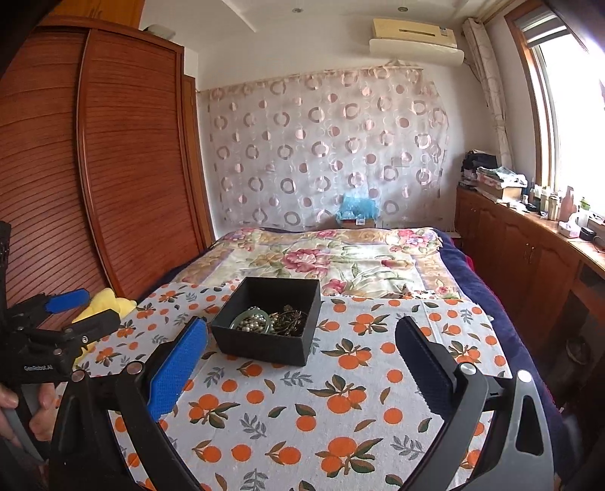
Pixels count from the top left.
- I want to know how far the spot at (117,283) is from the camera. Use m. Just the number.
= 0.77
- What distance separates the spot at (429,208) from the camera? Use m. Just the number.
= 1.90
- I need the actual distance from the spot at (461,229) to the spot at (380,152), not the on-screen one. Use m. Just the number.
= 1.03
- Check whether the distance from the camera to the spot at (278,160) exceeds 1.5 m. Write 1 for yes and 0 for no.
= 1
